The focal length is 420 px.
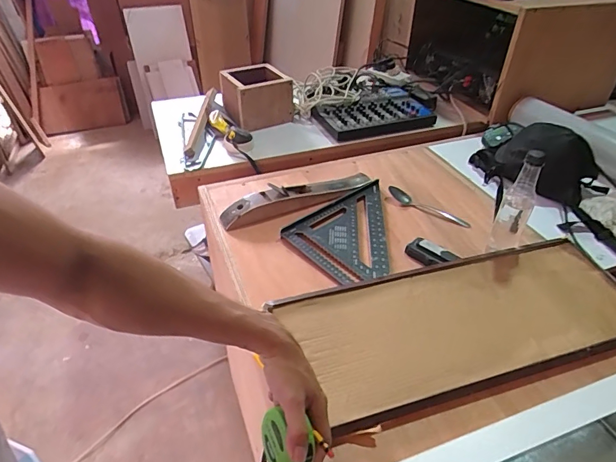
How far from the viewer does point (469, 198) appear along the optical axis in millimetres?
993

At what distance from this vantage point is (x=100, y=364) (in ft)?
4.937

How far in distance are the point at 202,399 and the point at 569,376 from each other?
1142 millimetres

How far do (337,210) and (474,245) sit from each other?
29.0 cm

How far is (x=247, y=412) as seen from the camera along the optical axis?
135.7 centimetres

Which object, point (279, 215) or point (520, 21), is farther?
point (520, 21)

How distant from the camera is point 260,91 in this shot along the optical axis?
1216mm

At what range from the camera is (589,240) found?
86.7 centimetres

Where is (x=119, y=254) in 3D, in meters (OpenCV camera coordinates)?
(-0.182, 0.023, 0.404)

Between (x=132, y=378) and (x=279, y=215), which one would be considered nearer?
(x=279, y=215)

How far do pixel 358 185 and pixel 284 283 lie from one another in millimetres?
352

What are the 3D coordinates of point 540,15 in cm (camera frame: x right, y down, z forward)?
(61.9, -57.4, 111.3)

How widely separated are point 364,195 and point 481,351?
448 mm

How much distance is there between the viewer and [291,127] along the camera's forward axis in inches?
48.61

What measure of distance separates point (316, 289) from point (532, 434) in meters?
0.366

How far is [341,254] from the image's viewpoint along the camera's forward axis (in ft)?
2.683

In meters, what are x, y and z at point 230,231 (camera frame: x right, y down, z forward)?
(-0.162, 0.002, 0.871)

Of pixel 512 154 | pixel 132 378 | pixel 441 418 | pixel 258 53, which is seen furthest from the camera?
pixel 258 53

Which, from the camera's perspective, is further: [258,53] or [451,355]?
[258,53]

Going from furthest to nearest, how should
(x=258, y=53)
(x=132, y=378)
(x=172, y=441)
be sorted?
1. (x=258, y=53)
2. (x=132, y=378)
3. (x=172, y=441)

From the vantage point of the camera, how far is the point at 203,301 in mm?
450

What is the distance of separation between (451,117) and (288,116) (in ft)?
1.724

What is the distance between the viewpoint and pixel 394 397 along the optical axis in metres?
0.576
